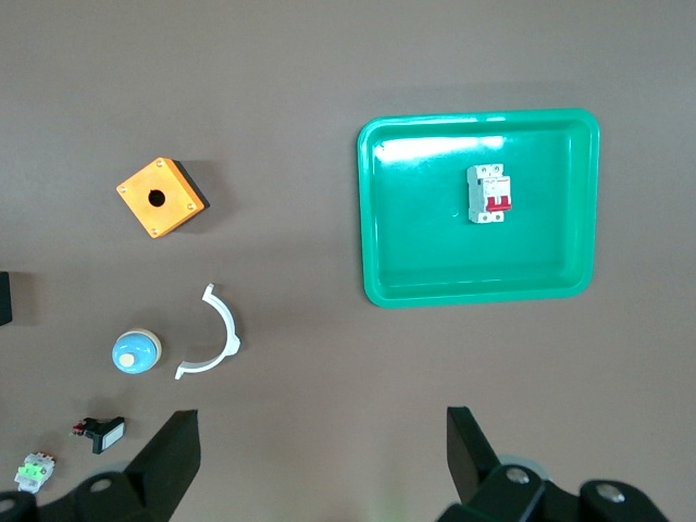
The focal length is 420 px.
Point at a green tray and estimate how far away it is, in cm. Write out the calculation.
Pixel: (426, 256)
Opposite edges: (360, 213), (596, 202)
Span in pixels = sqrt((596 - 360)^2 + (213 - 202)^2) = 236 px
True span: about 32.7 cm
Distance = focal length * true span / span in pixels = 420 * 32.7 / 236 = 58.2 cm
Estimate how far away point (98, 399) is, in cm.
63.9
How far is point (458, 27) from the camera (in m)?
0.562
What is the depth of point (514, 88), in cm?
57.8
